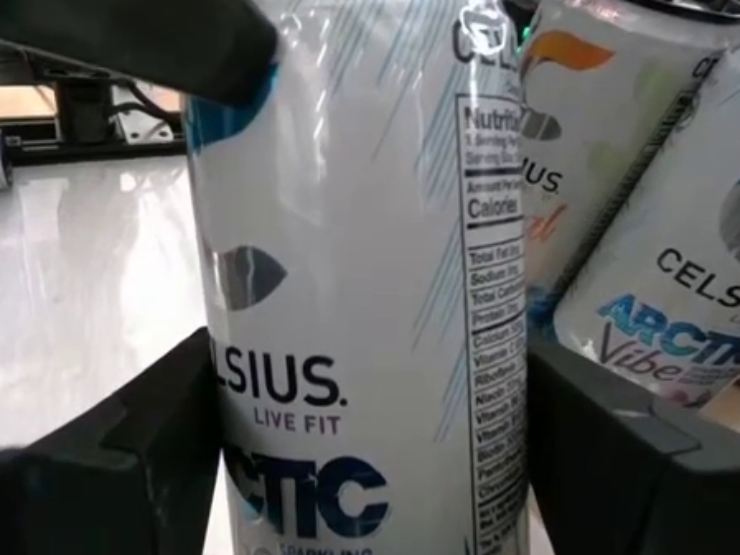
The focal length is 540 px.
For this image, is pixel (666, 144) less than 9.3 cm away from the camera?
No

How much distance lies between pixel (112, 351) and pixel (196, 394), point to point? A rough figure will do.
34 cm

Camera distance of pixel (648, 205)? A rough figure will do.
16 cm

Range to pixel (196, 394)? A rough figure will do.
7 cm

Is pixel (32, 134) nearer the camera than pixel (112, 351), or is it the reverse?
Pixel (112, 351)

